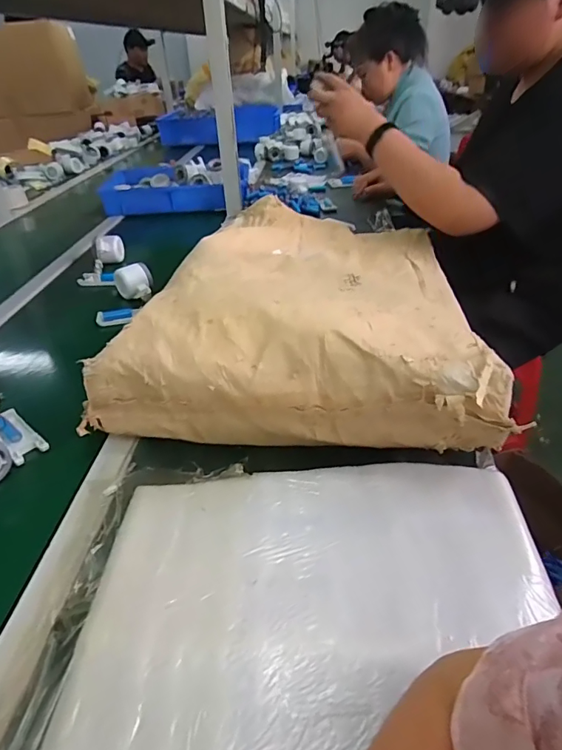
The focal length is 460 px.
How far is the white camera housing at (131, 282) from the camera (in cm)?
84.5
